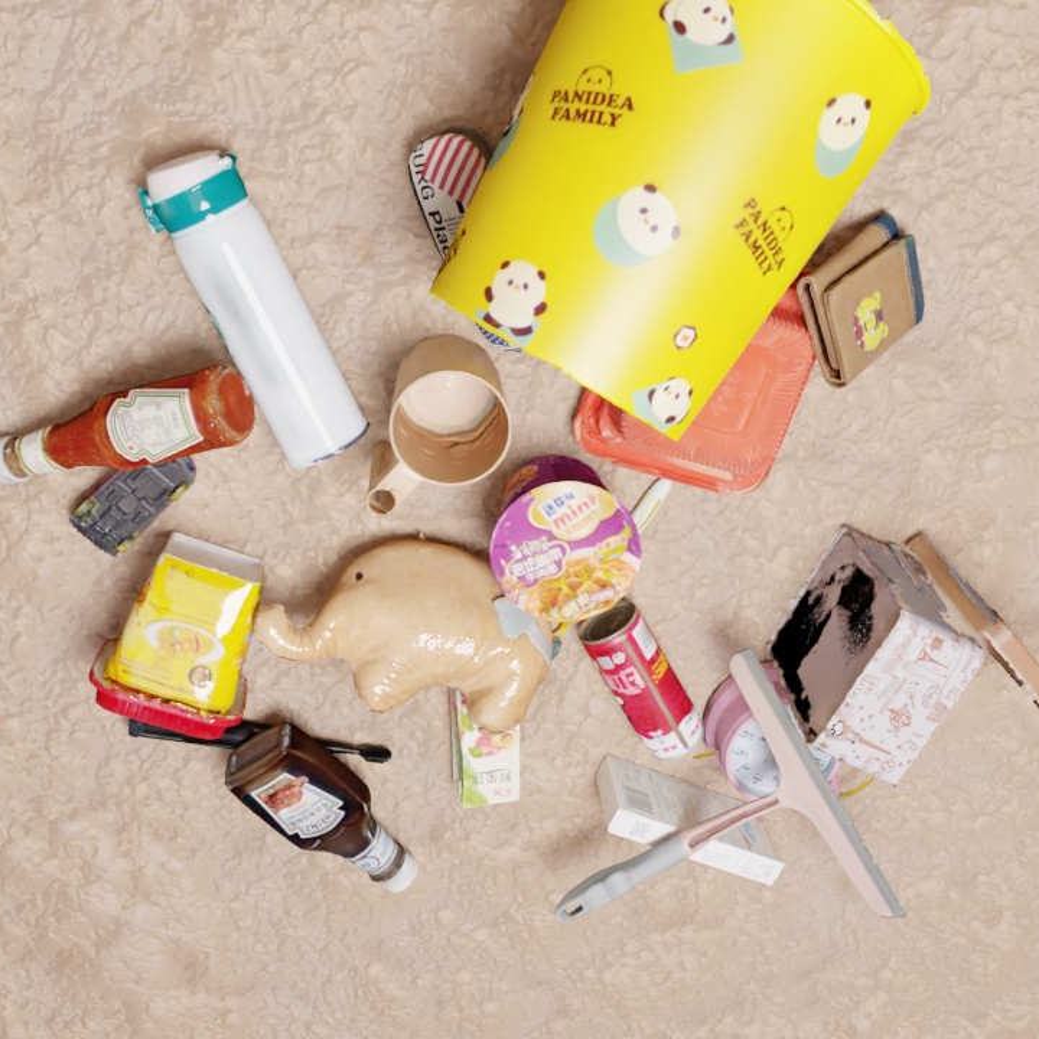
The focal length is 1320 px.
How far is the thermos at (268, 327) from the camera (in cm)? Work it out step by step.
Edges: (176, 157), (326, 459)
True size parallel to the image plane ≈ 23.6 cm
Size in the image = √((326 - 176)² + (459 - 157)²) = 337 px
Depth = focal length · true size / size in the image = 1320 · 23.6 / 337 = 92.4 cm
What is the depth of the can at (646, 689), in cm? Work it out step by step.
Edges: (601, 613), (686, 754)
True size parallel to the image plane ≈ 13.5 cm
Size in the image = √((686 - 601)² + (754 - 613)²) = 165 px
Depth = focal length · true size / size in the image = 1320 · 13.5 / 165 = 108.0 cm
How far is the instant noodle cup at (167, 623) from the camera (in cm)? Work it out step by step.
Edges: (218, 545), (158, 726)
True size parallel to the image plane ≈ 14.5 cm
Size in the image = √((218 - 158)² + (726 - 545)²) = 191 px
Depth = focal length · true size / size in the image = 1320 · 14.5 / 191 = 100.2 cm
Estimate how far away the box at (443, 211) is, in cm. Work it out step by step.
Edges: (463, 128), (492, 344)
True size parallel to the image plane ≈ 15.2 cm
Size in the image = √((492 - 463)² + (344 - 128)²) = 218 px
Depth = focal length · true size / size in the image = 1320 · 15.2 / 218 = 92.0 cm
